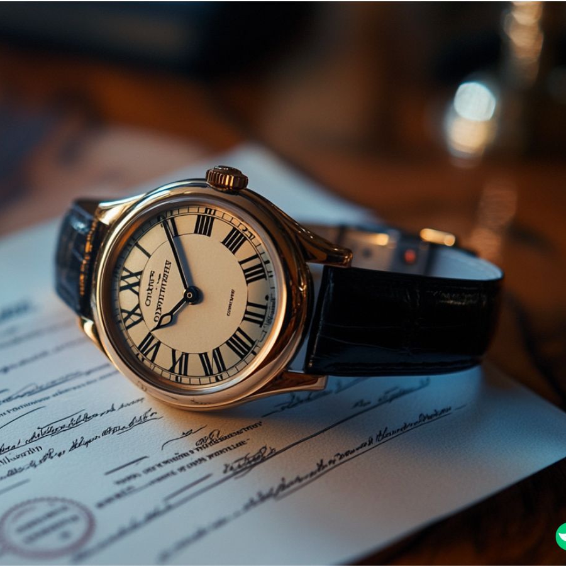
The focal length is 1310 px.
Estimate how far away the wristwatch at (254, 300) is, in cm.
24.0
